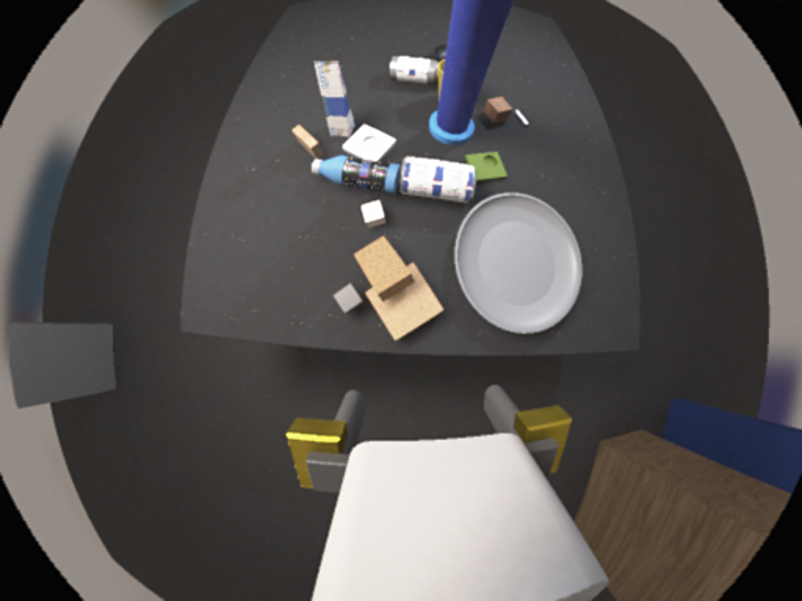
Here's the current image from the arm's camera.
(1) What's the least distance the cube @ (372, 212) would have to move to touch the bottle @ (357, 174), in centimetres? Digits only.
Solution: 2.2
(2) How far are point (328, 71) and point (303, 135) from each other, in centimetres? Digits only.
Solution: 14.2
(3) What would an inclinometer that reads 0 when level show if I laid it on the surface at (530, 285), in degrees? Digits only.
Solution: 0
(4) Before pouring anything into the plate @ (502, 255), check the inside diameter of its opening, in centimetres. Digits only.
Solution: 24.0
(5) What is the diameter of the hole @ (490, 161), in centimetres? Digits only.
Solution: 2.9
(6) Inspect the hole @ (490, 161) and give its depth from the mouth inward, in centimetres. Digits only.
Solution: 0.9
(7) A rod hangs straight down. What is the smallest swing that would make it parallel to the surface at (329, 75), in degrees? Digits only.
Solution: 11
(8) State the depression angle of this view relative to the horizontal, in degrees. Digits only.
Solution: 86
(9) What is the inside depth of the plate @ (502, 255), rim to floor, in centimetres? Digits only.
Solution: 2.5
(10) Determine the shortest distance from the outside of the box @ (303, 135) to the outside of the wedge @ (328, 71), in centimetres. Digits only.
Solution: 3.9
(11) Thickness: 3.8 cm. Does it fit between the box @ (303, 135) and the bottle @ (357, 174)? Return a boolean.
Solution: False
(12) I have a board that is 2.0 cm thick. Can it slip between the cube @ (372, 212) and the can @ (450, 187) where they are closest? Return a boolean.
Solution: True
